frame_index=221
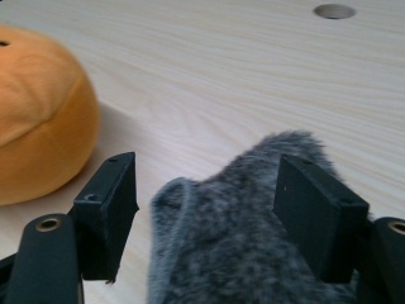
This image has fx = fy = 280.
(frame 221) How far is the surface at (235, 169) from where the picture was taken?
16.8 cm
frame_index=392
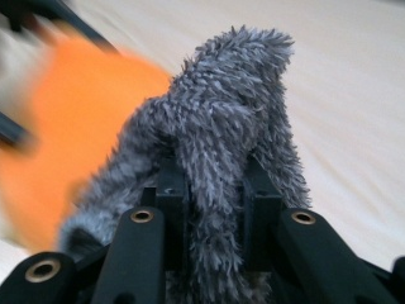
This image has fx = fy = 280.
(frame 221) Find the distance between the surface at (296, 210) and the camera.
9.2 cm
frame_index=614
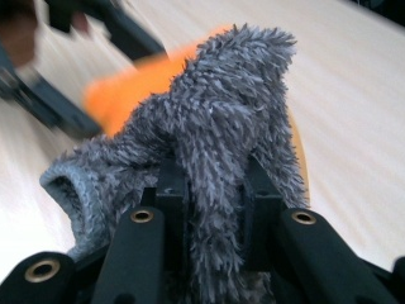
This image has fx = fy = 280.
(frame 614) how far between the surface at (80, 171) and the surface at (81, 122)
4.2 cm
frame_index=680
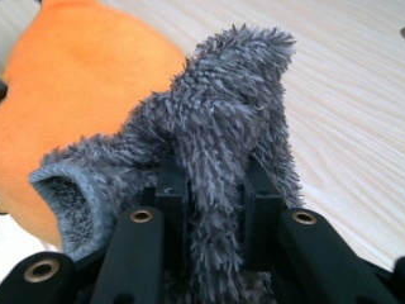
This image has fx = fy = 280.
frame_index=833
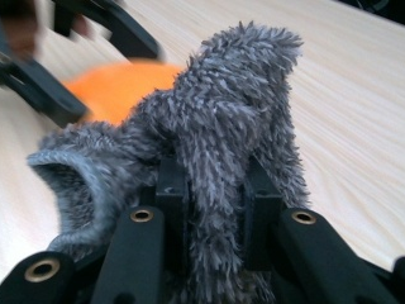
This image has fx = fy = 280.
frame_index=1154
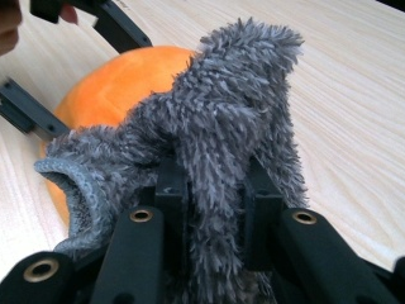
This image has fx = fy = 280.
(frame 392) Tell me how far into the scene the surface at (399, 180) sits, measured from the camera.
22.1 cm
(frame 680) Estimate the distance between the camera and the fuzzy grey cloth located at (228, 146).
8.2 cm
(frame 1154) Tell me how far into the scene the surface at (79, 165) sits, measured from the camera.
9.5 cm
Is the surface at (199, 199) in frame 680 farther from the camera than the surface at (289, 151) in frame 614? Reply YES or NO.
NO
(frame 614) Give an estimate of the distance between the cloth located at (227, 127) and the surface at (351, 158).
22.6 cm
